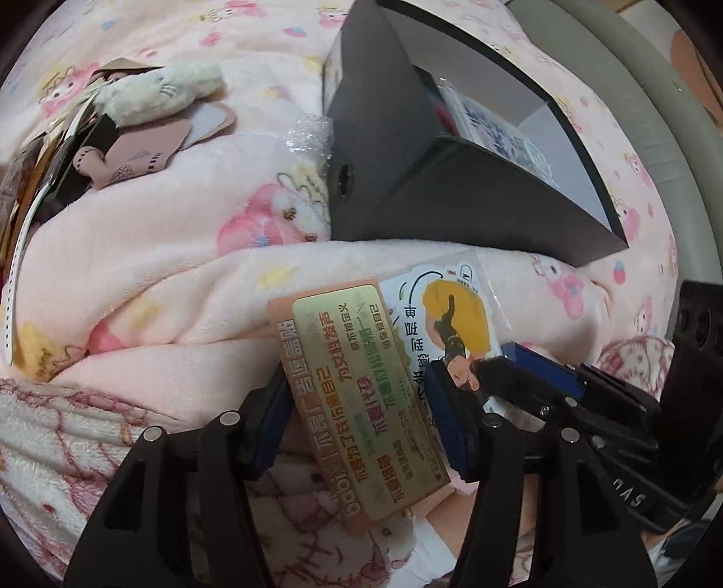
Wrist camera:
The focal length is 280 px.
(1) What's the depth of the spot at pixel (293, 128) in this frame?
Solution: approx. 16.5 centimeters
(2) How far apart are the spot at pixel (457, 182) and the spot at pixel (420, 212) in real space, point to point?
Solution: approx. 2.7 centimeters
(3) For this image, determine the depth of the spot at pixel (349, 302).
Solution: approx. 11.9 centimeters
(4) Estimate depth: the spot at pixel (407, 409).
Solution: approx. 11.1 centimeters
